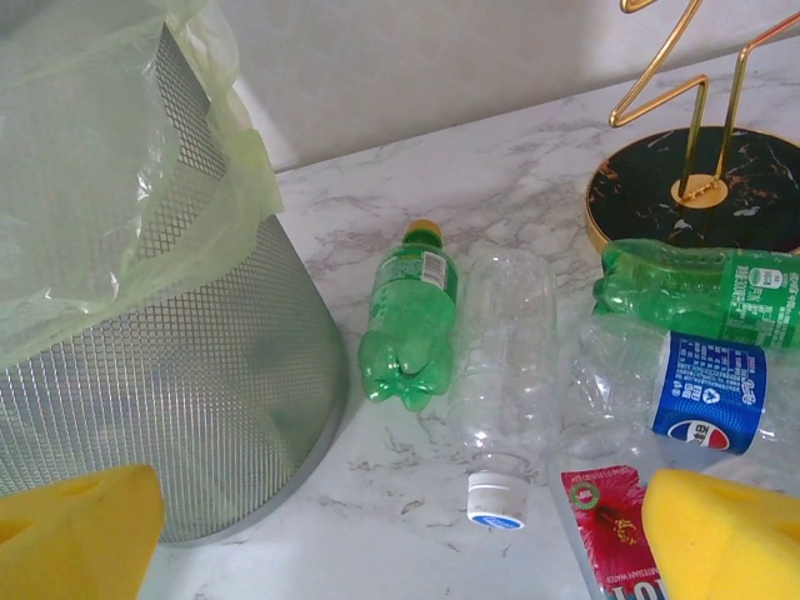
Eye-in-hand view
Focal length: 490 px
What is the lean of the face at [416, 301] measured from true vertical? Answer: 60 degrees
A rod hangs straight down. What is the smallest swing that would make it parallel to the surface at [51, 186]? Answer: 17 degrees
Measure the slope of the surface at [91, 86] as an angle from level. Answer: 77 degrees
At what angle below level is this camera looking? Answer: 48 degrees
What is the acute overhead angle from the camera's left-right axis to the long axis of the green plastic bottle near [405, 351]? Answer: 83 degrees
